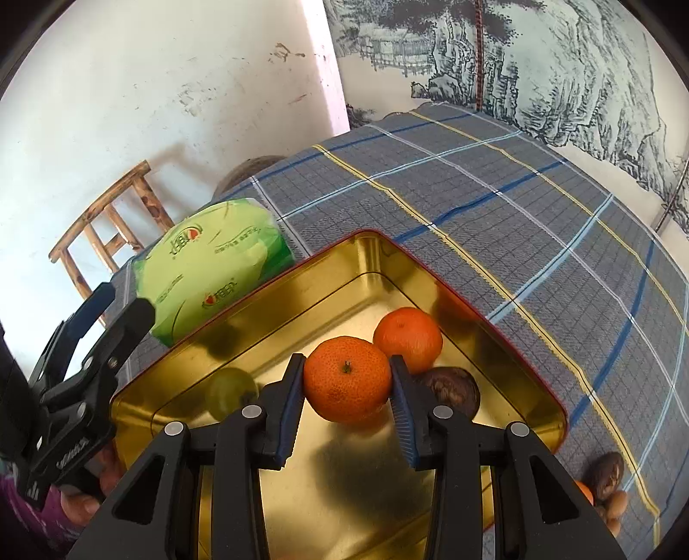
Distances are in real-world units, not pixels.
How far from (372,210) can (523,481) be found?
0.825ft

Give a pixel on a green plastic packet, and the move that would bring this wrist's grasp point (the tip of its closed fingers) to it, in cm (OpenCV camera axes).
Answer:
(211,267), offset (-9.8, -5.4, 4.7)

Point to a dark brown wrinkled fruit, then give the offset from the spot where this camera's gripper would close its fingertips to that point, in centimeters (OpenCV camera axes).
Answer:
(452,390), offset (5.6, 1.6, -0.3)

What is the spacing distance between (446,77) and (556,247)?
0.53m

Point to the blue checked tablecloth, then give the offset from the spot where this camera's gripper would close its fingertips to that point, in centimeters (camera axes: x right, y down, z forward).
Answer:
(538, 207), offset (22.2, -13.4, 10.6)

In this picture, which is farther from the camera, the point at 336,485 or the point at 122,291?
the point at 122,291

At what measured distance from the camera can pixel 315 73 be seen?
2.275ft

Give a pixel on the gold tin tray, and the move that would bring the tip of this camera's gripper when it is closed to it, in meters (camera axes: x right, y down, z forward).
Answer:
(327, 284), offset (-0.013, -0.041, 0.060)

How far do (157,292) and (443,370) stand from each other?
204mm

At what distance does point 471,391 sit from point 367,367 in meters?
0.07

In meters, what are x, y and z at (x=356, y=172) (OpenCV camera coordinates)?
(0.015, -0.146, 0.304)

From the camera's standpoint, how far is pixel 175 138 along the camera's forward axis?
593 millimetres

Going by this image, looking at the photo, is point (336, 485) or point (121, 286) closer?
point (336, 485)

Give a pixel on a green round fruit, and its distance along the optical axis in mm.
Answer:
(228, 390), 139 mm

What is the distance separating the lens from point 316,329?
190mm

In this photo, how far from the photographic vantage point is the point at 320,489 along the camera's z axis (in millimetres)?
129

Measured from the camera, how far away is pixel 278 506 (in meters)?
0.12

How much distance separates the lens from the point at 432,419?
2.92 inches

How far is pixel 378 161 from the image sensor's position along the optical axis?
12.43 inches

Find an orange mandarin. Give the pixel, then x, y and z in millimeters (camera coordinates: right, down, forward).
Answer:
[347,378], at (1, 35, 103)

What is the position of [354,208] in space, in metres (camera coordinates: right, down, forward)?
(0.009, -0.085, 0.262)

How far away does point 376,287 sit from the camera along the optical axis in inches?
7.92
